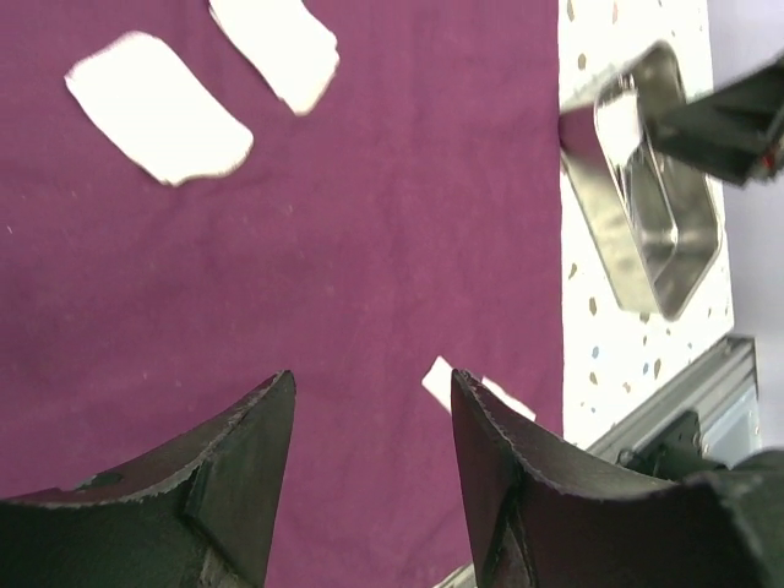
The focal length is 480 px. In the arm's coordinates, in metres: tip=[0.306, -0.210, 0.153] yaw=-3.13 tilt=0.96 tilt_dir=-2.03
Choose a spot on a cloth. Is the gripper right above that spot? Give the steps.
Cloth: at (382, 238)
Spot straight below the gripper: (242, 337)
Error right in the picture ≈ 0.092 m
Error up in the picture ≈ 0.060 m
Picture right, in the arm's axes = (cos(yaw), sin(yaw)) = (cos(-3.13), sin(-3.13)) = (-1.000, -0.012)
Picture up, in the arm's axes = (-sin(yaw), cos(yaw)) = (0.012, -1.000)
Move = error right × picture right + error up × picture up = 0.092 × (-1.000, -0.012) + 0.060 × (0.012, -1.000) = (-0.091, -0.061) m
New position = tip + move = (0.306, -0.210) + (-0.091, -0.061) = (0.215, -0.271) m
Length of the move = √((-0.091)² + (-0.061)²) = 0.110 m
Lined up (within 0.02 m)? 0.110 ≥ 0.02, so no
